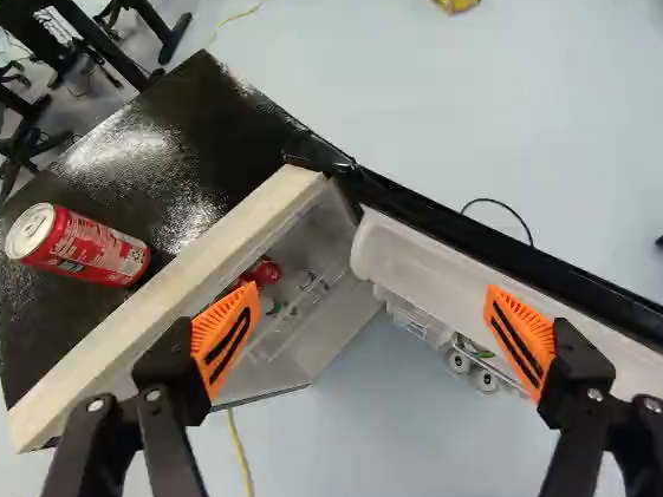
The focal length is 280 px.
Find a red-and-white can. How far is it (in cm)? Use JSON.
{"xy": [93, 249], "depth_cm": 27.3}
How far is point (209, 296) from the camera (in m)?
0.32
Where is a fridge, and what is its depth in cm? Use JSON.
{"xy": [278, 202], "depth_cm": 33.5}
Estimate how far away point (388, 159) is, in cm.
132.4
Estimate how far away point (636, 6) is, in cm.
150.2
